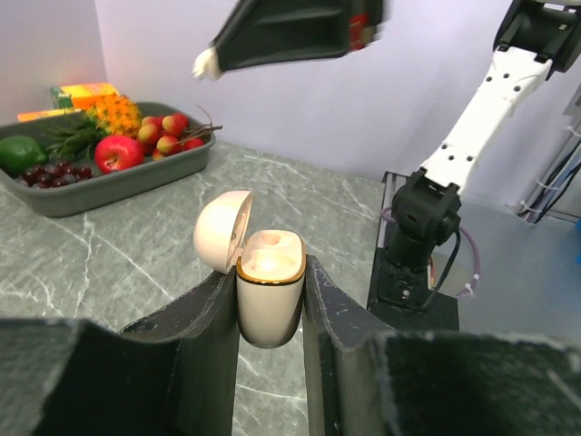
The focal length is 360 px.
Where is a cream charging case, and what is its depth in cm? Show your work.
Position in the image: (269, 262)
Endpoints: (221, 195), (295, 329)
Size in the image = sqrt((295 - 221)**2 + (329 - 195)**2) = 153 px
Real size ~ 5.0 cm
Depth = focal length * real size / size in the image = 360 * 5.0 / 153 = 11.8 cm
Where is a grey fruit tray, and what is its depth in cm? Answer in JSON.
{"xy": [73, 199], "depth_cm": 52.2}
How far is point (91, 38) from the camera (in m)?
0.794
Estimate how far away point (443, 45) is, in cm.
63.2
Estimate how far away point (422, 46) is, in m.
0.642
